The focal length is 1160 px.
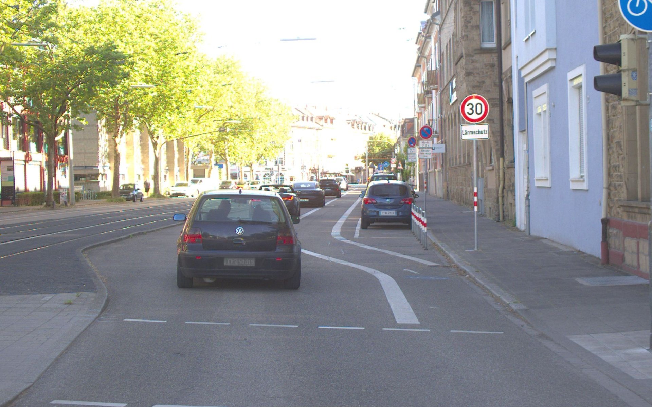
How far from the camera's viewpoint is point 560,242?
82.5 ft

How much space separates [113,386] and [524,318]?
6017 mm

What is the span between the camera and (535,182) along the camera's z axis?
3113 cm

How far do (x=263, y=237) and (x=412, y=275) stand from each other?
4757 millimetres

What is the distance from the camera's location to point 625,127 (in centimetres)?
1864

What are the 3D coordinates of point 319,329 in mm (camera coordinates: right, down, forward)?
(-48, 1357, 12165)

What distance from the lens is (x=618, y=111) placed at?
19.1 meters

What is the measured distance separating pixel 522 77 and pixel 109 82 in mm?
39944

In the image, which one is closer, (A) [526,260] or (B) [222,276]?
(B) [222,276]

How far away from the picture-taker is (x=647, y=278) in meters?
16.9

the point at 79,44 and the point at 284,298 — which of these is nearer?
the point at 284,298

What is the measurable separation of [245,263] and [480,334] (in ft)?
13.4

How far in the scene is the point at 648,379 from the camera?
9.29 metres

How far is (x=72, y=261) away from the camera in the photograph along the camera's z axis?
20444 millimetres

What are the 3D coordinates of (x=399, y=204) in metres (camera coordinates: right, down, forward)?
(2.32, 0.16, 35.55)

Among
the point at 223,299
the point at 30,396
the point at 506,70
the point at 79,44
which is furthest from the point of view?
the point at 79,44

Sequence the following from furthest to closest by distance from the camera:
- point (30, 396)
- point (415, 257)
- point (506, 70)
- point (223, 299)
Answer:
point (506, 70), point (415, 257), point (223, 299), point (30, 396)

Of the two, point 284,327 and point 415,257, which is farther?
point 415,257

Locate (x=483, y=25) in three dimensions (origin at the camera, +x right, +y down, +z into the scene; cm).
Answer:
(500, -540, 3639)

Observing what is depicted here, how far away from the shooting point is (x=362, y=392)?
868cm

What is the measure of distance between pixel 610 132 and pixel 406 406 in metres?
12.8

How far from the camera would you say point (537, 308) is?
46.5 feet

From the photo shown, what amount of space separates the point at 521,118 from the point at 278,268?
21.5 m
